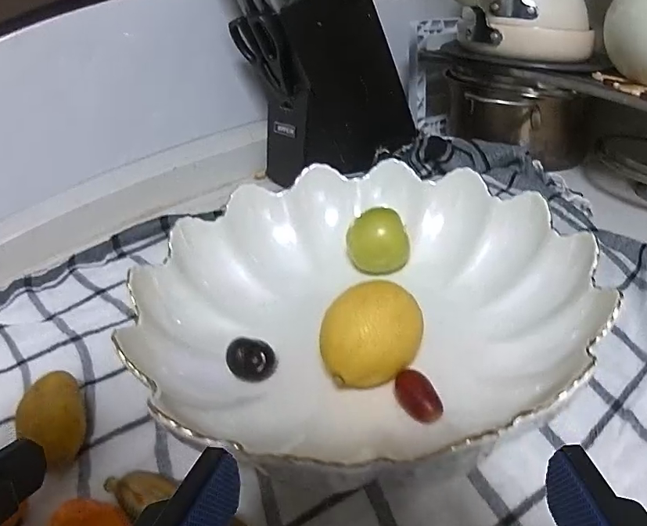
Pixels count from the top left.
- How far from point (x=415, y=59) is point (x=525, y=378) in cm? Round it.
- Around 47 cm, point to point.
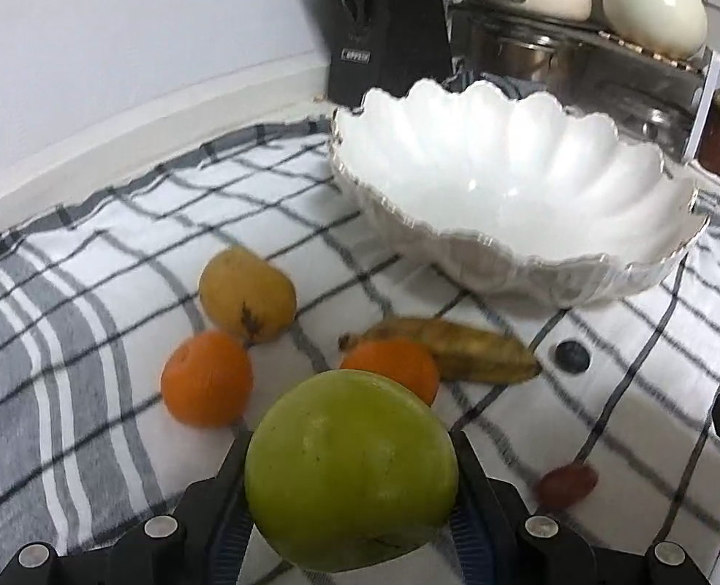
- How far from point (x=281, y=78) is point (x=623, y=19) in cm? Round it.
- Around 47 cm, point to point.
